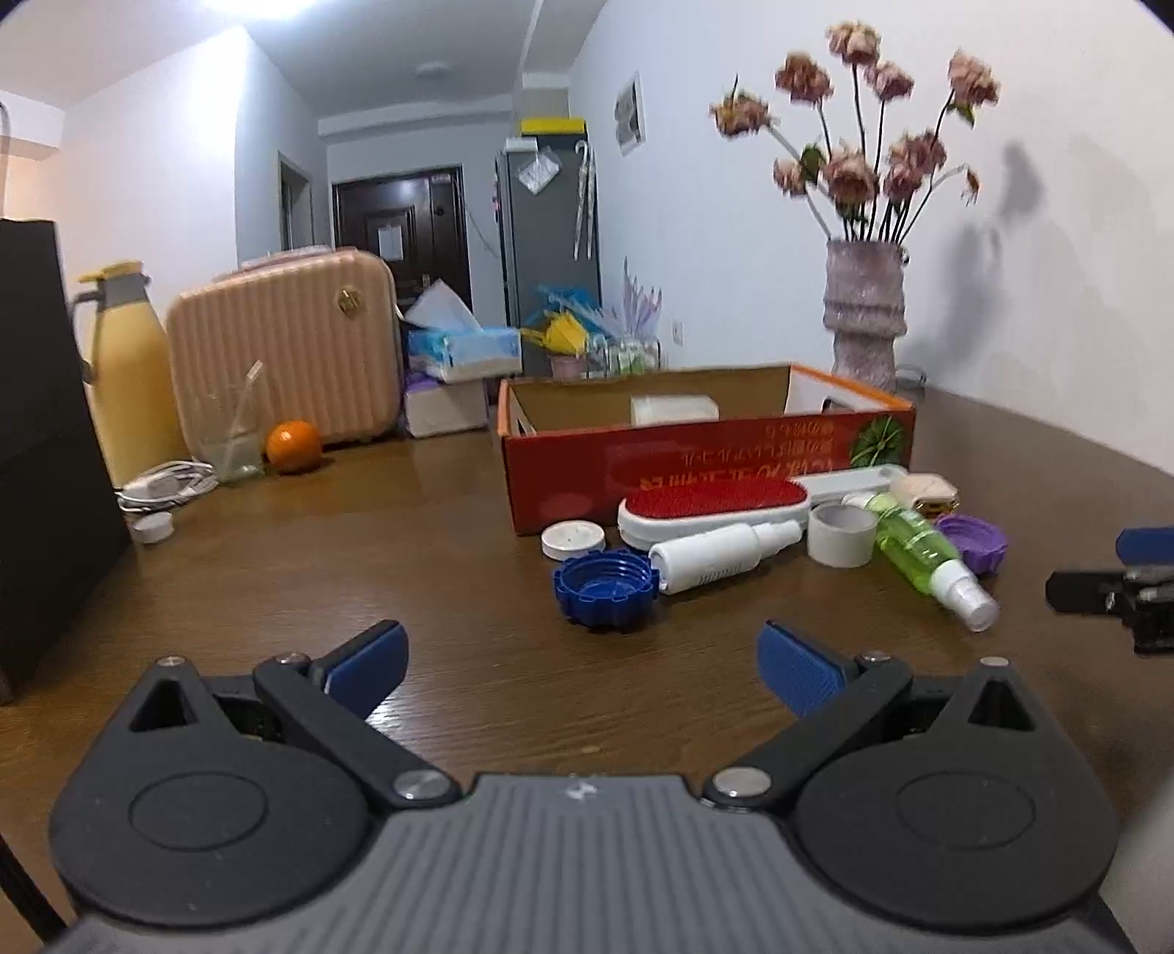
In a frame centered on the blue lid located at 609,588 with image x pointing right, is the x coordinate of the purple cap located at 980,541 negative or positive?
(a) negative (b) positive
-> (b) positive
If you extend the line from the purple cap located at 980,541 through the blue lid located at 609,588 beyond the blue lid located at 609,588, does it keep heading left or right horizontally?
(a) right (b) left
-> (b) left
